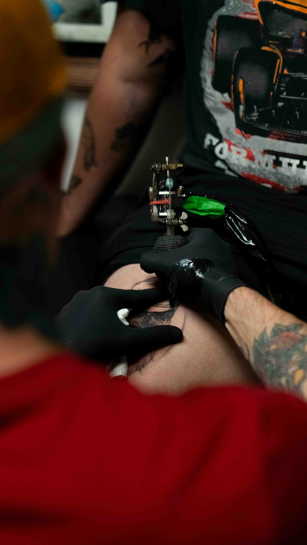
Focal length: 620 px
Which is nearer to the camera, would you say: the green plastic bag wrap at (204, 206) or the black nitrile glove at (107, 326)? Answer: The black nitrile glove
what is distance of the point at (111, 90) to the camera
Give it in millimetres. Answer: 1082 millimetres
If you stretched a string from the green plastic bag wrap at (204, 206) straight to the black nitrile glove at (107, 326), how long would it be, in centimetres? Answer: 22.8 centimetres
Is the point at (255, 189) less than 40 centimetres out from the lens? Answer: No
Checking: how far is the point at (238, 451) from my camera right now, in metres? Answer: 0.497 metres
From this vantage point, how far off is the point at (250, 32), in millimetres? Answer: 882 millimetres
